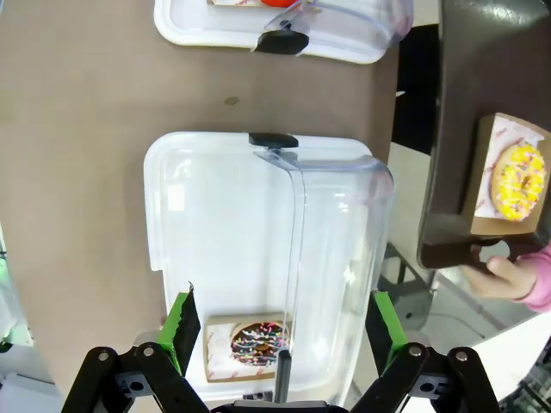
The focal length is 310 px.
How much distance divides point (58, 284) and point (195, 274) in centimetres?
22.0

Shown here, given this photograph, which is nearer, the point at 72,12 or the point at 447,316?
the point at 72,12

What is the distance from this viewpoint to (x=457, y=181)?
292 millimetres

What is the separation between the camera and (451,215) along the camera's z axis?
304 mm

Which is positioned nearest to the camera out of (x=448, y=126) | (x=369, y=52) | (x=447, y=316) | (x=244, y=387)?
(x=448, y=126)

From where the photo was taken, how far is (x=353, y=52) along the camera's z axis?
1.197ft

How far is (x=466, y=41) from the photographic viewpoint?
24.4 cm

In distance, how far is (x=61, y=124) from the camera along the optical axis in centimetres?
32.4

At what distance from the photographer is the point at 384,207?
0.289 meters

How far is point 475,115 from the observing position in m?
0.271

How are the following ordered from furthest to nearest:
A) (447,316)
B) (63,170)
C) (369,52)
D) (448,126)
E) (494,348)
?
(447,316)
(494,348)
(369,52)
(63,170)
(448,126)

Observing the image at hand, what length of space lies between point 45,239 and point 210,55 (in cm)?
34.3

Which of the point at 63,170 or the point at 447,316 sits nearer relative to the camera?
the point at 63,170

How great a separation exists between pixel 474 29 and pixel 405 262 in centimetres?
136.5

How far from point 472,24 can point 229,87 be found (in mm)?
298

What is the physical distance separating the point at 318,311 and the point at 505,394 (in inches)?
64.57

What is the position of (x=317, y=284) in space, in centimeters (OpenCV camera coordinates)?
(3.6, 6.2, 26.5)

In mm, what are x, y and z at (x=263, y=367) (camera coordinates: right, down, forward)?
(-21, 265, 489)

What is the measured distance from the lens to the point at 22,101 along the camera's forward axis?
297 millimetres

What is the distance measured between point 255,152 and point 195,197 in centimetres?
9.7

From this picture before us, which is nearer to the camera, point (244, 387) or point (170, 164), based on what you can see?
point (170, 164)

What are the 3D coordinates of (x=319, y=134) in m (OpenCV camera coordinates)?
(0.060, -0.107, 0.415)

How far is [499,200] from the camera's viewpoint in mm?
282
